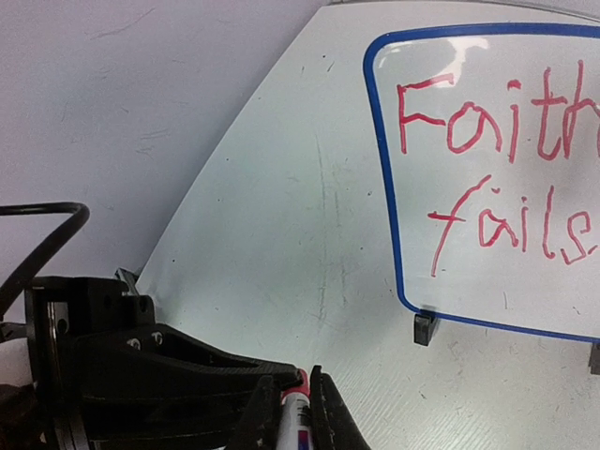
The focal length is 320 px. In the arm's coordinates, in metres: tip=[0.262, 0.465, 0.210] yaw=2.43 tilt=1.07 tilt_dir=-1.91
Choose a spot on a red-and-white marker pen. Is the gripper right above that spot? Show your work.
Red-and-white marker pen: pixel (294, 436)
Going straight down, the gripper lands at: (300, 388)
Offset right in the picture ~ 0.012 m
Offset up in the picture ~ -0.012 m
Picture right, in the arm's axes = (cos(yaw), sin(yaw)) = (cos(2.43), sin(2.43)) = (-0.757, 0.653)
Picture up, in the arm's axes = (-sin(yaw), cos(yaw)) = (-0.653, -0.757)
Move = offset right * picture right + offset up * picture up = 0.012 * (-0.757, 0.653) + (-0.012) * (-0.653, -0.757) = (-0.001, 0.017) m
Goal = tip + move = (0.262, 0.465) + (-0.001, 0.017) = (0.261, 0.482) m
Distance to move = sqrt((-0.001)**2 + 0.017**2) = 0.017 m
Lined up (within 0.02 m)? 0.017 < 0.02, so yes
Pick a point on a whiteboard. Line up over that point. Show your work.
Whiteboard: pixel (486, 112)
Going straight down, the gripper lands at: (300, 388)
Offset right in the picture ~ 0.088 m
Offset up in the picture ~ 0.114 m
Picture right, in the arm's axes = (cos(yaw), sin(yaw)) = (cos(2.43), sin(2.43)) = (-0.757, 0.653)
Picture up, in the arm's axes = (-sin(yaw), cos(yaw)) = (-0.653, -0.757)
Move = offset right * picture right + offset up * picture up = 0.088 * (-0.757, 0.653) + 0.114 * (-0.653, -0.757) = (-0.141, -0.029) m
Goal = tip + move = (0.262, 0.465) + (-0.141, -0.029) = (0.121, 0.436) m
Distance to move = sqrt((-0.141)**2 + (-0.029)**2) = 0.144 m
Lined up before moving (within 0.02 m)? 0.144 >= 0.02, so no
